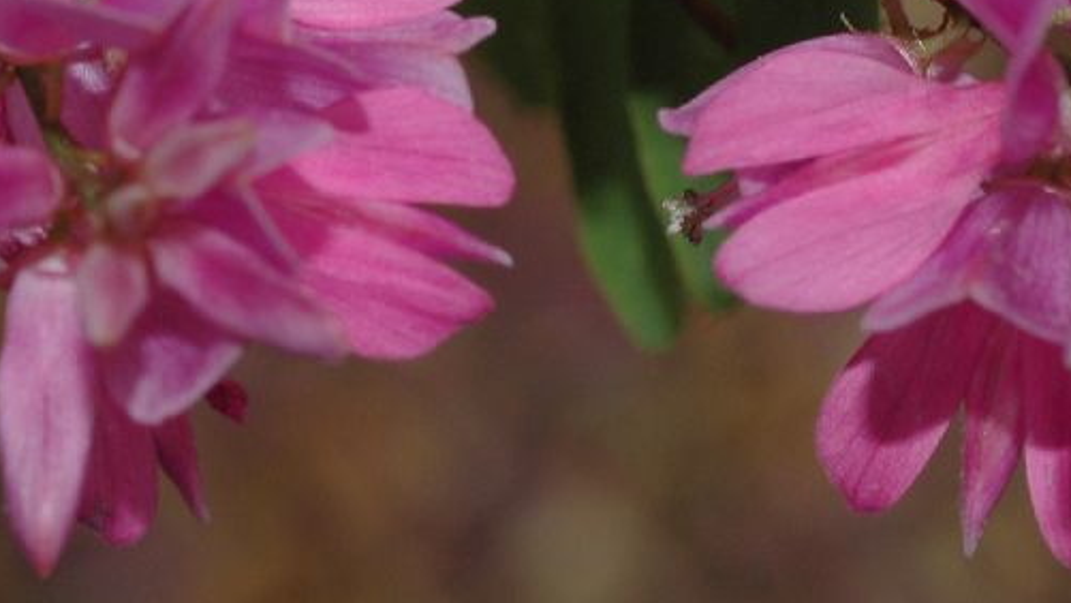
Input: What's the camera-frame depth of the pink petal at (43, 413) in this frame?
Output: 16 cm
